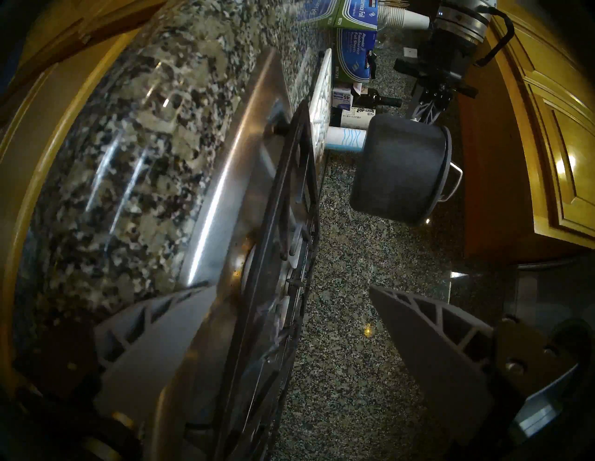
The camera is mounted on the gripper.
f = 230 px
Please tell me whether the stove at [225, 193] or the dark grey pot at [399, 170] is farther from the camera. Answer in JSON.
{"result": "dark grey pot"}
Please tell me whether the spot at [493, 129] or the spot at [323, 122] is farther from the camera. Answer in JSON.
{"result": "spot at [493, 129]"}
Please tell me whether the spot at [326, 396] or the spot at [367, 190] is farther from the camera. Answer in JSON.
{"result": "spot at [326, 396]"}
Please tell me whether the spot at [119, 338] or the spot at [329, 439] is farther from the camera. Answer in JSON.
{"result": "spot at [329, 439]"}
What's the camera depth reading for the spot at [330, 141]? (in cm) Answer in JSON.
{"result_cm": 62.5}
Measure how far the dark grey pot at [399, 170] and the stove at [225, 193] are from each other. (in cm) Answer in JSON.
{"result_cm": 22.1}
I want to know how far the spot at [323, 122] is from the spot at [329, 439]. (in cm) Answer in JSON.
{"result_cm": 78.2}
